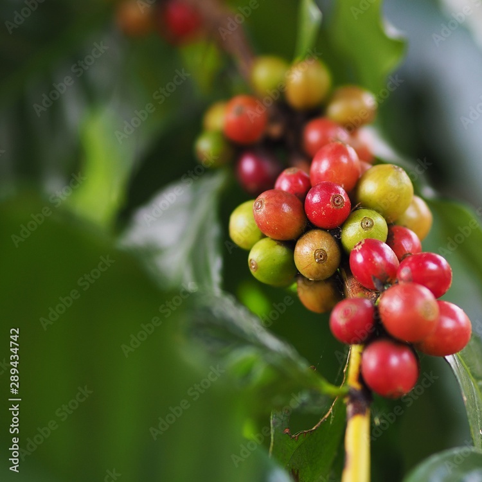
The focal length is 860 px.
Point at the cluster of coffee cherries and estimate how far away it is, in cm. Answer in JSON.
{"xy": [357, 261], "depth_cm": 19.4}
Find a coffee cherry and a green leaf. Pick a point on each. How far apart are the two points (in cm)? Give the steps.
Coffee cherry: at (389, 368), depth ≈ 17.9 cm
Green leaf: at (252, 353), depth ≈ 18.2 cm
Difference in the image plane ≈ 2.9 cm
Depth difference = 18.2 - 17.9 = 0.3 cm
Distance = sqrt(difference in the image plane^2 + depth difference^2) = sqrt(2.9^2 + 0.3^2) = 2.9 cm
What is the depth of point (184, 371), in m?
0.169
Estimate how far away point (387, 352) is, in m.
0.181
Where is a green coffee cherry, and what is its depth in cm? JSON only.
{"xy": [385, 190], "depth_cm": 20.8}
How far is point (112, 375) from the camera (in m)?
0.168
